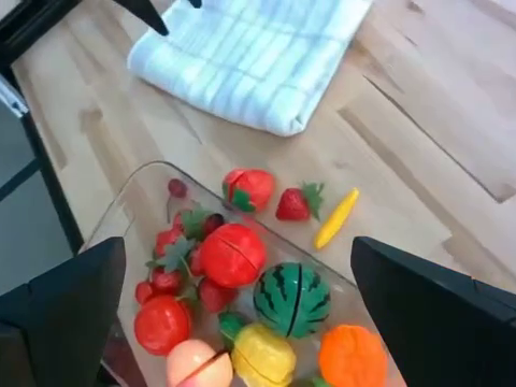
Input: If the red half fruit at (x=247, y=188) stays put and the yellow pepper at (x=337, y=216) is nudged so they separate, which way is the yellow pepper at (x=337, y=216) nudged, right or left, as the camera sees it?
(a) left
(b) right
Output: b
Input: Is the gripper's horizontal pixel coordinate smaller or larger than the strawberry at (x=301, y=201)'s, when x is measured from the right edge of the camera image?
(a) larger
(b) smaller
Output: a
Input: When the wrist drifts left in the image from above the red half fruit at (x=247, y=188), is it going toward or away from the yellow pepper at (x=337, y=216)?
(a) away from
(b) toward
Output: a
